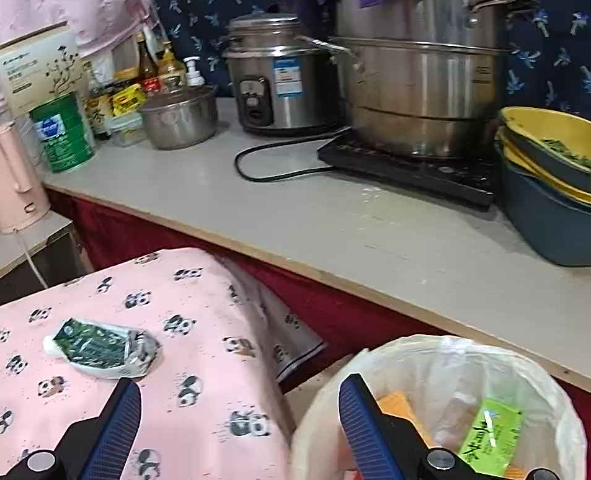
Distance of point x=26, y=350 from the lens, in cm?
38 cm
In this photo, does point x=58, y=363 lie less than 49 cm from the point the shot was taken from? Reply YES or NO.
YES
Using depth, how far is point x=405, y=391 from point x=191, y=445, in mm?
218 mm
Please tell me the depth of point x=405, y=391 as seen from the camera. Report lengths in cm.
36 cm
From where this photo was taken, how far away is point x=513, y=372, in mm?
303 mm
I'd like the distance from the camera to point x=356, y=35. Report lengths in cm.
48 cm
